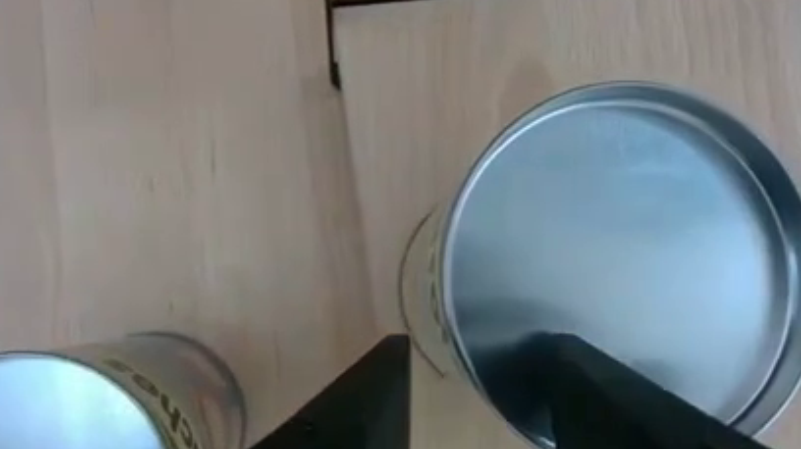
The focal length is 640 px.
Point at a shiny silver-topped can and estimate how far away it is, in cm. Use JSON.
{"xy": [619, 234], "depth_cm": 11.1}
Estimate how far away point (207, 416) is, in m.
0.187
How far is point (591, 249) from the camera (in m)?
0.111
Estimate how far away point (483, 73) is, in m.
0.210
